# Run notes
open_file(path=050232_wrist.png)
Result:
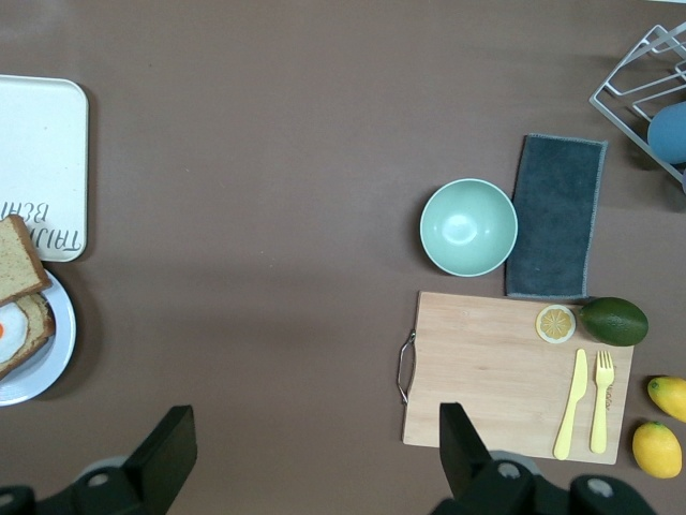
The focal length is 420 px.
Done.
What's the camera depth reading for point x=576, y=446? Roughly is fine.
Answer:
0.63 metres
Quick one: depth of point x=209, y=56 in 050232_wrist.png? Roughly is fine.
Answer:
0.60 metres
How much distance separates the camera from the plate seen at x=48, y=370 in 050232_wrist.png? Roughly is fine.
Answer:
0.61 metres
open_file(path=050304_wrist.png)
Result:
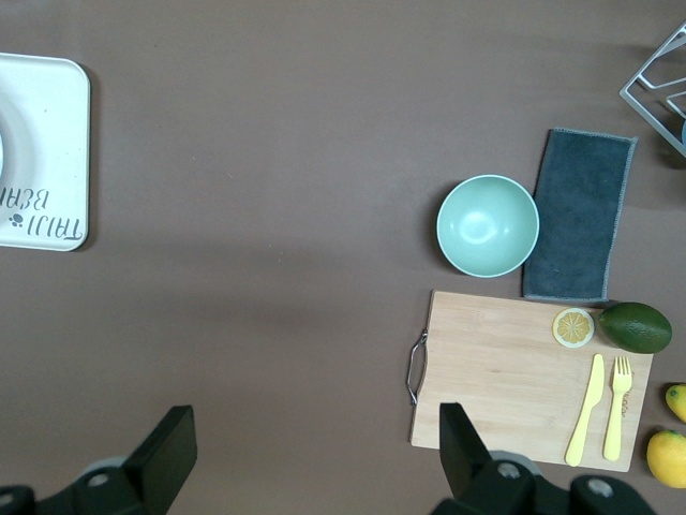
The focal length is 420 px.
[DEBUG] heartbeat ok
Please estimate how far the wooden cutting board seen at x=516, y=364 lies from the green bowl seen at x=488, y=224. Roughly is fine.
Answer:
0.21 metres
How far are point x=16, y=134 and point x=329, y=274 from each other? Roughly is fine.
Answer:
0.49 metres
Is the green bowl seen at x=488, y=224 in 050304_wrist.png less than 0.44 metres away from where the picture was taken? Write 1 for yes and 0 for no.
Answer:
0
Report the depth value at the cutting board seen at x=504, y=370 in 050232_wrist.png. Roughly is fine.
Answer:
0.62 metres
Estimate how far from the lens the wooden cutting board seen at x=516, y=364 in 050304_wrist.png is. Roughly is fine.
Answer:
0.60 metres
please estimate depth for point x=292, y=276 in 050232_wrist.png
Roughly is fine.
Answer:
0.62 metres
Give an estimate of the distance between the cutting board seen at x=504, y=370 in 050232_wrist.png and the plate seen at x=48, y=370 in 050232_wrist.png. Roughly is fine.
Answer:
0.68 metres
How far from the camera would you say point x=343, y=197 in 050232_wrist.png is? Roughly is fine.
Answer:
0.61 metres
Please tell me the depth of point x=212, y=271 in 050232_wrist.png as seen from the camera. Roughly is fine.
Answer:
0.62 metres
